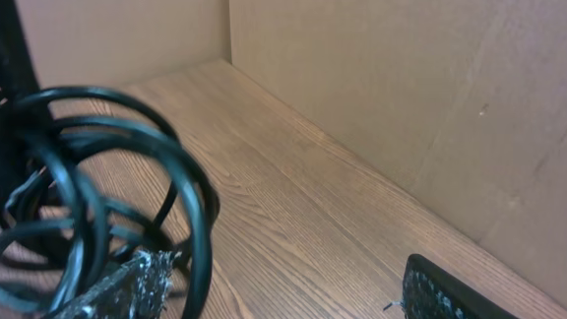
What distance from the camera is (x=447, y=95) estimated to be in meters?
0.495

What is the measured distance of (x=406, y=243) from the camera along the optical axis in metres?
0.552

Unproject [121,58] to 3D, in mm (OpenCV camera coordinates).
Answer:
(-438, -274, 862)

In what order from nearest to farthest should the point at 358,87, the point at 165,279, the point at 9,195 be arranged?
the point at 165,279 < the point at 9,195 < the point at 358,87

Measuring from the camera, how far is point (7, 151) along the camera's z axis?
0.371 ft

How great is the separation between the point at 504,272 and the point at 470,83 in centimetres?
31.6

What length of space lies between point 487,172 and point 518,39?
202 mm

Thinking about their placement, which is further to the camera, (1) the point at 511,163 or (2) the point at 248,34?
(2) the point at 248,34

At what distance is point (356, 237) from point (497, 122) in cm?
28.3

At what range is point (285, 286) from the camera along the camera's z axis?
491mm

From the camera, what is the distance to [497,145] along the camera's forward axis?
463 millimetres

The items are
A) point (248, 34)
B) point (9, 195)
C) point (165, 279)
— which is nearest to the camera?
point (165, 279)

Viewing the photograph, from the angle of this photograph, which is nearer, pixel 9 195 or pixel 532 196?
pixel 9 195

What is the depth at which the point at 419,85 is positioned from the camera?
20.70 inches

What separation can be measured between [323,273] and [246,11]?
0.684 m

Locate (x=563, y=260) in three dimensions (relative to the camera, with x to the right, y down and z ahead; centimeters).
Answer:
(40.5, 14.6, 45.3)

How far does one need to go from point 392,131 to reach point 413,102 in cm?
7.8

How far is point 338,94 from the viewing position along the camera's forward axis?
68.9 centimetres

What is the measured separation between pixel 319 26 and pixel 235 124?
301 mm

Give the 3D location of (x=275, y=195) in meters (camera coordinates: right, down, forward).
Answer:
(-0.016, 0.070, 0.624)

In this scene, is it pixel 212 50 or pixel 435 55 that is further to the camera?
pixel 212 50

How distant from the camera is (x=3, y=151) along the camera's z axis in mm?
112

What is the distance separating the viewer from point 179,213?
0.583m
